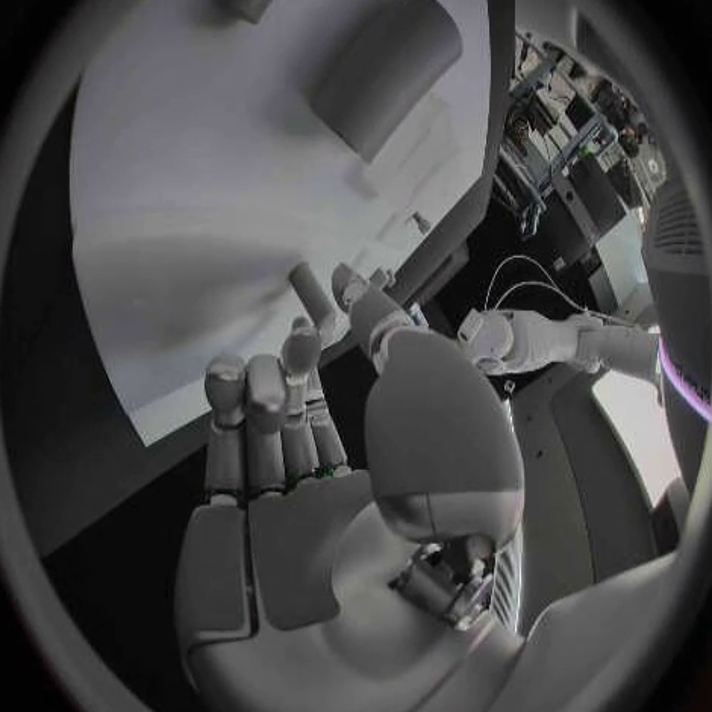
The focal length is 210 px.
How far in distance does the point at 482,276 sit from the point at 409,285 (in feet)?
8.202

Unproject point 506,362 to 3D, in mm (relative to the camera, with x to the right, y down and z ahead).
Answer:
(319, 12, 361)

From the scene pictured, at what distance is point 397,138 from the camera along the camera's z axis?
0.338 feet

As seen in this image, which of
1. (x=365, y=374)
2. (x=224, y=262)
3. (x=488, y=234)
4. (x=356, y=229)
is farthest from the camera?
(x=488, y=234)

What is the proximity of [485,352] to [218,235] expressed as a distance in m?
0.423

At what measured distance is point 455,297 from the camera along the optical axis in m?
2.715

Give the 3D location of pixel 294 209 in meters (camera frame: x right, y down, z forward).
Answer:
(-0.035, -0.068, 0.103)

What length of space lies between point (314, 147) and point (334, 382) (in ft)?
2.644

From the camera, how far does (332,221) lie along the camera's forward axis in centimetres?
13.5

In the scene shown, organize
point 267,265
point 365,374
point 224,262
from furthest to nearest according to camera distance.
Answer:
point 365,374 > point 267,265 > point 224,262

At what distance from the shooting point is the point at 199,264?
8.0 centimetres

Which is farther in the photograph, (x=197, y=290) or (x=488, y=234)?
(x=488, y=234)

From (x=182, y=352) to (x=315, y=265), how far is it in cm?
11.9

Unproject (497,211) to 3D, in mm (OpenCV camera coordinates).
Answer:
(1844, -1496, 2008)

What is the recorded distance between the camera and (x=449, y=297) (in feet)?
9.084

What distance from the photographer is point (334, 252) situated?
6.63 inches

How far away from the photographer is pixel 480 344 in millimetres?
354

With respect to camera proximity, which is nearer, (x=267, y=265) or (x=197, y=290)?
(x=197, y=290)

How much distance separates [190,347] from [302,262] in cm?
9.4

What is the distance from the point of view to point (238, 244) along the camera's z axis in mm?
92

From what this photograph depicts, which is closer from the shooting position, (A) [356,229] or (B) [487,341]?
(A) [356,229]

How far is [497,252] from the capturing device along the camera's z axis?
215.3 cm

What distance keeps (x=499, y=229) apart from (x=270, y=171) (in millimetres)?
3021
